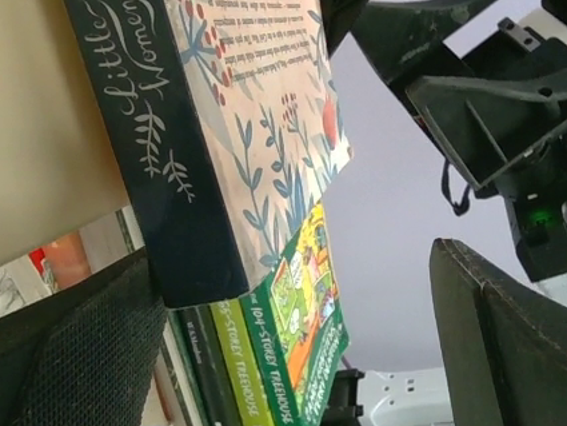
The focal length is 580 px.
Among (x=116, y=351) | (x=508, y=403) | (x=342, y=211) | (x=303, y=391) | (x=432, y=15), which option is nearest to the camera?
(x=508, y=403)

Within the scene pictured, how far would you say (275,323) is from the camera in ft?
1.306

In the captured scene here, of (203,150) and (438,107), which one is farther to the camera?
(438,107)

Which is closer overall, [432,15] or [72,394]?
[72,394]

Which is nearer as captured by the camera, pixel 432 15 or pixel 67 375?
pixel 67 375

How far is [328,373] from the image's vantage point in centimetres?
49.7

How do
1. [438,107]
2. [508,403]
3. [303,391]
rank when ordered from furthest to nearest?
[303,391] > [438,107] > [508,403]

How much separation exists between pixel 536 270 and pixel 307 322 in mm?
189

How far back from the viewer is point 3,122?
102mm

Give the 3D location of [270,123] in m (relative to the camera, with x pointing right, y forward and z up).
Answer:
(-0.003, 0.157, 0.024)

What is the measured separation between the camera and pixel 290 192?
0.163 metres

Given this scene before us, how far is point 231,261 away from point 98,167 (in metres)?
0.034

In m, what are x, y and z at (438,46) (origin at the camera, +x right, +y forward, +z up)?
(0.108, 0.387, 0.115)

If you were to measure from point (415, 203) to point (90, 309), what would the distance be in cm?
87.4

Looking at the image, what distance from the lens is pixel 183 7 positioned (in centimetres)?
12.0

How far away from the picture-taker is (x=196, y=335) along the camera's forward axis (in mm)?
401

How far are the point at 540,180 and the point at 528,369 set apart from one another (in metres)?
0.385

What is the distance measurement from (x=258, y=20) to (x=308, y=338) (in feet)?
1.095

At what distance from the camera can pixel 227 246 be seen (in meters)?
0.126

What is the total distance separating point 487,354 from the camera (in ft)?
0.316

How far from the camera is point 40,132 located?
0.361ft

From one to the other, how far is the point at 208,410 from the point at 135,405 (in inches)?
12.50

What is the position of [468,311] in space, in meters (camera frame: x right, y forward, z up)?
(0.035, 0.107, -0.018)
